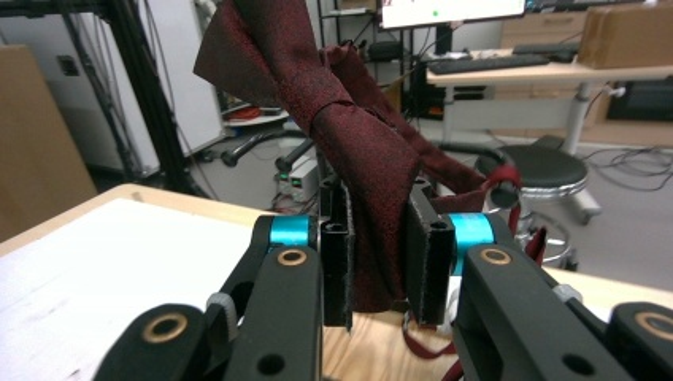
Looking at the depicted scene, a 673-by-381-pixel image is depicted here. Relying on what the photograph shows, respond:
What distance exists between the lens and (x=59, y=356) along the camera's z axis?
0.335 m

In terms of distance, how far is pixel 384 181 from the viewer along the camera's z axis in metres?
0.095

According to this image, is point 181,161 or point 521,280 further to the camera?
point 181,161

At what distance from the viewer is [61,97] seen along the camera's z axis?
1962 mm

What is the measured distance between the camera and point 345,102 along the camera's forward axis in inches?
4.06

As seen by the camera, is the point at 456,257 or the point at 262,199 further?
the point at 262,199

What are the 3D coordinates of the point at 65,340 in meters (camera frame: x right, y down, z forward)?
(-0.278, 0.155, 0.352)

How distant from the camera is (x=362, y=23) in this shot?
9.658 feet

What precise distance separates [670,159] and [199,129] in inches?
110.63

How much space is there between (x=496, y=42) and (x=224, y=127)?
1.976 meters

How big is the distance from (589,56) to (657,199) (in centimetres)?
86.2

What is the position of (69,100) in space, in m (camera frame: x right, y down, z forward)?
(-1.526, -0.510, 1.954)

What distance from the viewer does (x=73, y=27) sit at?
1.045m

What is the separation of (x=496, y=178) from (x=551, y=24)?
2300mm

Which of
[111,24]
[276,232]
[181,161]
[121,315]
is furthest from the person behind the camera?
[181,161]

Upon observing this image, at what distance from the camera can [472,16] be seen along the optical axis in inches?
57.00

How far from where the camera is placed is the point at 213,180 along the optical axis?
212.2 cm
